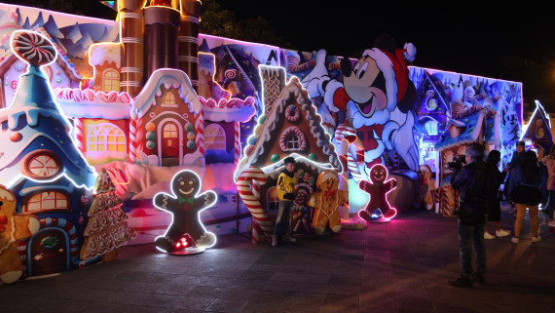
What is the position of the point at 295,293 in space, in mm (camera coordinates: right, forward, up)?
(229, 5725, -1731)

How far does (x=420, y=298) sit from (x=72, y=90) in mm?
6838

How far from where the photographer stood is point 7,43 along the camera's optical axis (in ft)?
27.1

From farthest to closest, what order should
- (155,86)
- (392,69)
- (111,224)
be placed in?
(392,69), (155,86), (111,224)

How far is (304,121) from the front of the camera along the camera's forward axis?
9510 millimetres

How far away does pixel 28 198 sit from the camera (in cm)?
653

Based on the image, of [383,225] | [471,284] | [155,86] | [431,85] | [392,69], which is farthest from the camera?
[431,85]

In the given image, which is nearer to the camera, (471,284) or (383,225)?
(471,284)

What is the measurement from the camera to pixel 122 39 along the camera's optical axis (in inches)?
364

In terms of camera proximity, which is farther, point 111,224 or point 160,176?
point 160,176

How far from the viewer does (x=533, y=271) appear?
6584 millimetres

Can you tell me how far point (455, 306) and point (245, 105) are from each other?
6557 mm

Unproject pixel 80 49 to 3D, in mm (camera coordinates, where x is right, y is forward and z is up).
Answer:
(-3844, 9040, 2090)

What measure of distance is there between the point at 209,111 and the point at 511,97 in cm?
1454

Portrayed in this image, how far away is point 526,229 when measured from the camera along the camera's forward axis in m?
9.77

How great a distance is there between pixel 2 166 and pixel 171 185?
256 cm

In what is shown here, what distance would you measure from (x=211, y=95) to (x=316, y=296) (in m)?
6.21

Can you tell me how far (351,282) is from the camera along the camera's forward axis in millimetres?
6214

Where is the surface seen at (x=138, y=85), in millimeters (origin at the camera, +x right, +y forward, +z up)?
(-2794, 9298, 1433)

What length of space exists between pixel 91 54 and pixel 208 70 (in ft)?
8.25

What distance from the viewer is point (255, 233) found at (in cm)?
862

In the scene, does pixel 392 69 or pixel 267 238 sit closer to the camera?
pixel 267 238

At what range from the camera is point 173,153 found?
9154 millimetres
